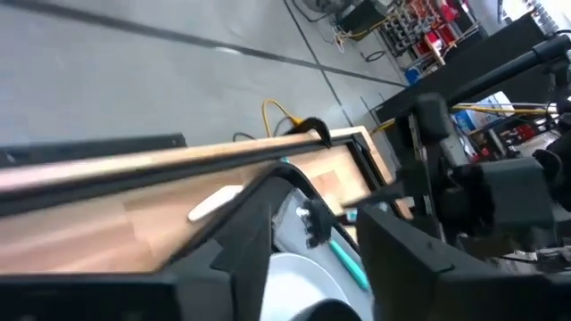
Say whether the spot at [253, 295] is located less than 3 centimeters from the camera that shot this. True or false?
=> false
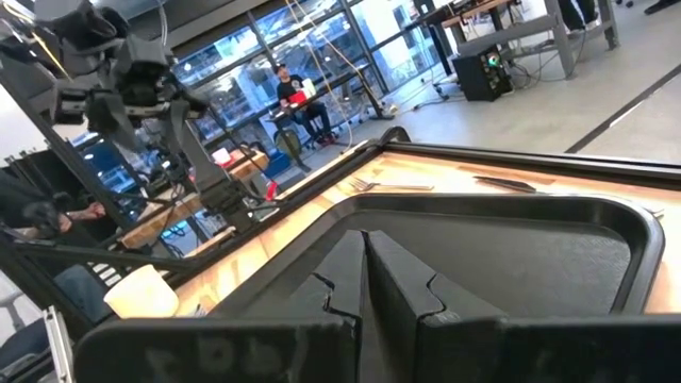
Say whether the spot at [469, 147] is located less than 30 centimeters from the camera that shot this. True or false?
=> false
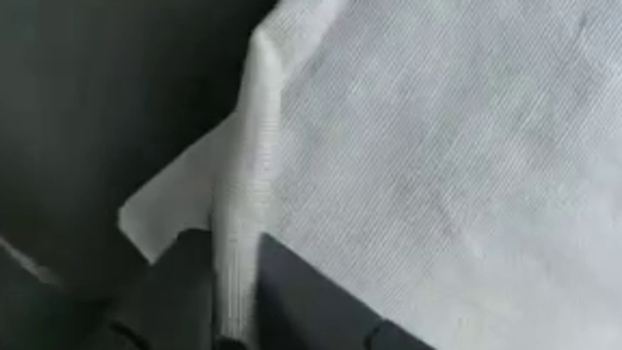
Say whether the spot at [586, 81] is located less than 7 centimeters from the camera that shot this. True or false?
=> false
